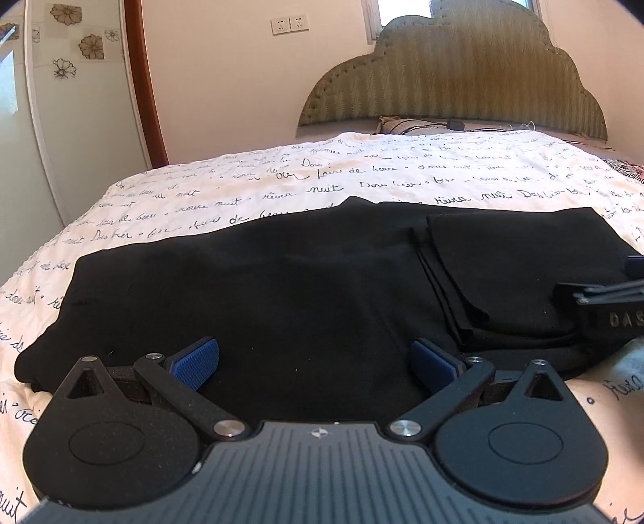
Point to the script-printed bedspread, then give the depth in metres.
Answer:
(362, 177), 0.414 metres

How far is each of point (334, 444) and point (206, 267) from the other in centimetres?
17.8

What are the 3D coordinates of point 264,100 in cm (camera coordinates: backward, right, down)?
(-130.2, -25.7, -85.6)

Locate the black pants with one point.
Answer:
(282, 290)

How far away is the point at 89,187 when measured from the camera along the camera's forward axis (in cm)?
85.8

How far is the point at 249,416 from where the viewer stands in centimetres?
13.5

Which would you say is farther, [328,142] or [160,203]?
[328,142]

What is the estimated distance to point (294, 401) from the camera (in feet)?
0.459

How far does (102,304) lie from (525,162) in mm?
659

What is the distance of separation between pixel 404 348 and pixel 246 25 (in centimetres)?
160.2

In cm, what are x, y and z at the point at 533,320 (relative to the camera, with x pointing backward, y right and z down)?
(-15.7, 14.0, 3.0)

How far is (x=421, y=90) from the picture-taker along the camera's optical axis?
1248mm

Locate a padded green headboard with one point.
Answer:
[455, 73]

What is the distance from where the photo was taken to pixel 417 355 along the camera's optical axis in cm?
13.9

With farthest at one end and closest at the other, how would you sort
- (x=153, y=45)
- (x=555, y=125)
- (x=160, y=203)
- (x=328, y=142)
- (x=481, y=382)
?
(x=555, y=125) → (x=153, y=45) → (x=328, y=142) → (x=160, y=203) → (x=481, y=382)

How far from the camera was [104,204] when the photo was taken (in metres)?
0.471

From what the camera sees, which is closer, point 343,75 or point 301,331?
point 301,331

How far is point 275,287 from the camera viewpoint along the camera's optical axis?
7.45 inches

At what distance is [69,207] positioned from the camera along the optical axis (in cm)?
75.0

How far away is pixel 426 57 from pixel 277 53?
0.732 m
